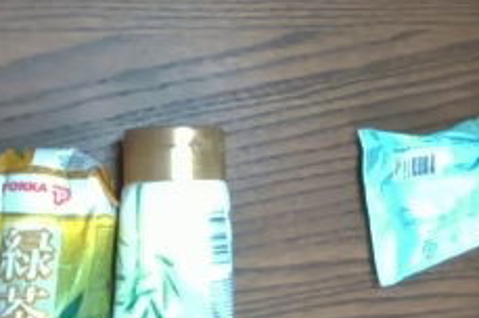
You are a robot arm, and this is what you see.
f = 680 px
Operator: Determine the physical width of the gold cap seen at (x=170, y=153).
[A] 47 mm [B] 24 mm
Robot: B
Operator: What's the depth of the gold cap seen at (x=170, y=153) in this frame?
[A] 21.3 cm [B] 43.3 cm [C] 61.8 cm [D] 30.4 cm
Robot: D
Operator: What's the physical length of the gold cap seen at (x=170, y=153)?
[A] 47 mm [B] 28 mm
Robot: A
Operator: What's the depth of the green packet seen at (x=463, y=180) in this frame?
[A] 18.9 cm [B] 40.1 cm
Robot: B
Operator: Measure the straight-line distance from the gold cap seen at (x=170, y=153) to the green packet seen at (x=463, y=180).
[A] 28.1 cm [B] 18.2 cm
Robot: B
